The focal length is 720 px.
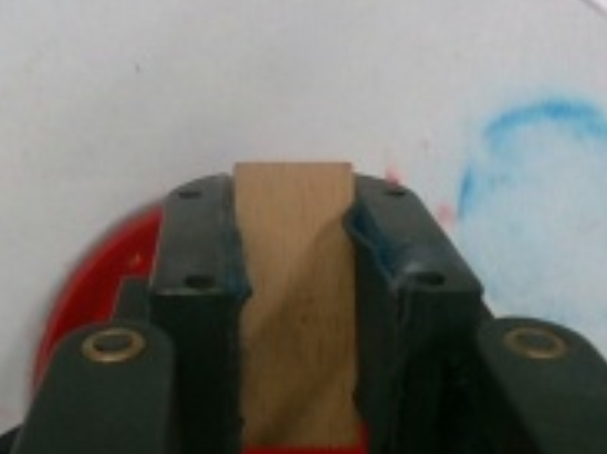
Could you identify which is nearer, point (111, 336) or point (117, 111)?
point (111, 336)

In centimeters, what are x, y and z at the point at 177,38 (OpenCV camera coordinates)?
(-2.8, -4.2, 16.2)

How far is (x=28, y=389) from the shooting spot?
0.463 ft

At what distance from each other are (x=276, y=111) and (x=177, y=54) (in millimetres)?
26

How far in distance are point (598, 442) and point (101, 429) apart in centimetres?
4.4

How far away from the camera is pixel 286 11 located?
16.5 centimetres

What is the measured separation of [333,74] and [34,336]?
8.5cm

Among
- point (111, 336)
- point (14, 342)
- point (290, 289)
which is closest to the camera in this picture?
point (111, 336)

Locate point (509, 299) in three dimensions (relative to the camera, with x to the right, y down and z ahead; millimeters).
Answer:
(42, 15, 151)

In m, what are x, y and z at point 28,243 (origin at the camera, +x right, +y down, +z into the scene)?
(-0.058, 0.003, 0.149)

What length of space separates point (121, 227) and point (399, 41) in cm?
7.3

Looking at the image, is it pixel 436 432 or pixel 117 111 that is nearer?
pixel 436 432

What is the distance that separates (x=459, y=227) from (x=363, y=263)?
0.06 m

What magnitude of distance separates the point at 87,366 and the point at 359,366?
40 millimetres

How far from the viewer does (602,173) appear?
0.16 m

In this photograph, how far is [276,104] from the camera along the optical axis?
0.16 metres

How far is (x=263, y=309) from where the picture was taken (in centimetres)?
9.9

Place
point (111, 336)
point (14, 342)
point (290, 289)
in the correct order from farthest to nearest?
point (14, 342), point (290, 289), point (111, 336)

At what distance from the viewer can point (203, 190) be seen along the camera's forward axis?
0.346ft

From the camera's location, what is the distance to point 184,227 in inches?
3.73

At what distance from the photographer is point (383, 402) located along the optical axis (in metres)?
0.09

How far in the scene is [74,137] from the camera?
15.5 centimetres
